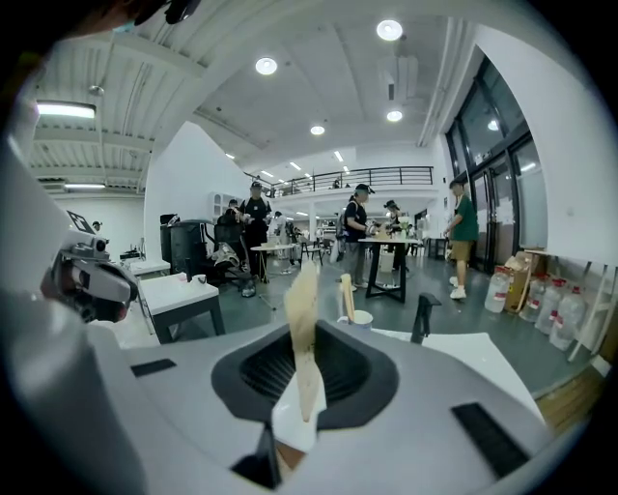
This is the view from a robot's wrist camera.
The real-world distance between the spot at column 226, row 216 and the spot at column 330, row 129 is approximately 19.5 feet.
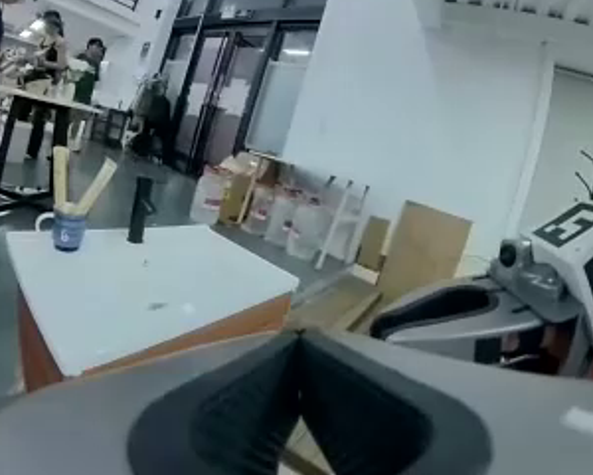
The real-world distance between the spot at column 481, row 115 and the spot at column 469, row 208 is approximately 2.7 feet.
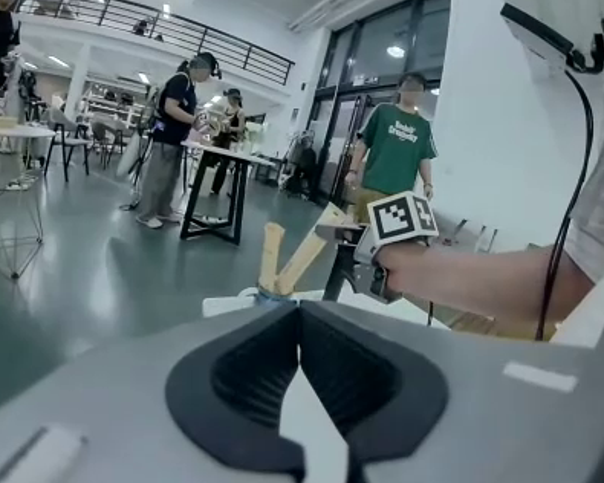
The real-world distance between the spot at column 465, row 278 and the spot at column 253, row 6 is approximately 24.8 feet.
